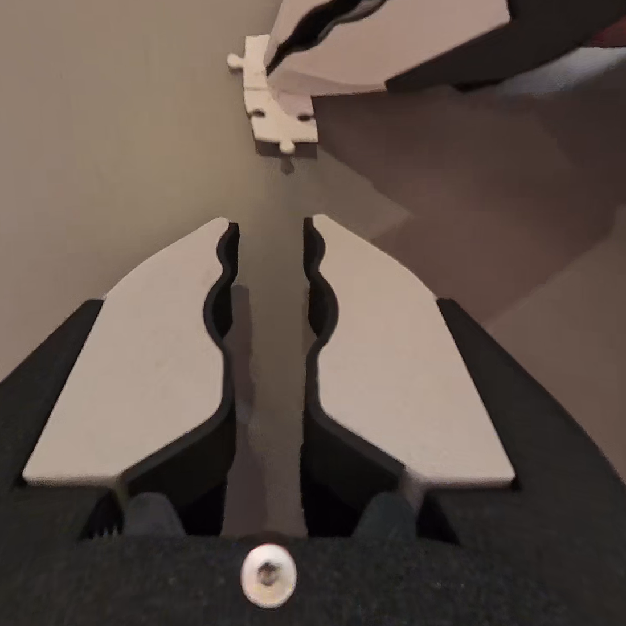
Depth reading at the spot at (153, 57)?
17.4 centimetres
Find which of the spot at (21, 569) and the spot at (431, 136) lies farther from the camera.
The spot at (431, 136)
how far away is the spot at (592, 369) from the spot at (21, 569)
20.4 centimetres
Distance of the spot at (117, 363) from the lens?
7.9 centimetres
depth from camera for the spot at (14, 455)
6.5 centimetres
